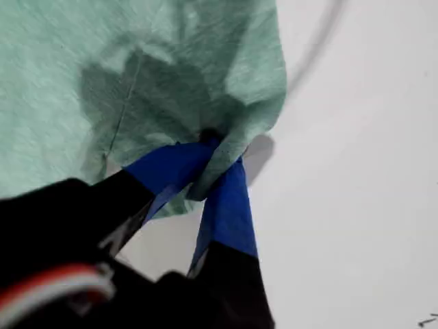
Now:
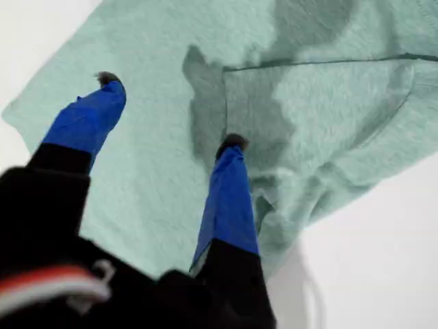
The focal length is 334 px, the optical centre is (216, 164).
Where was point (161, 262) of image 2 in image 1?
out of view
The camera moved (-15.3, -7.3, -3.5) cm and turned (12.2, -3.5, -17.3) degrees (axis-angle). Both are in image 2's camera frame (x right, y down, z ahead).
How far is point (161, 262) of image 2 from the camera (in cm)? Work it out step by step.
Same point in image 1: out of view, so can't triangulate
Estimated depth ≈ 32.3 cm
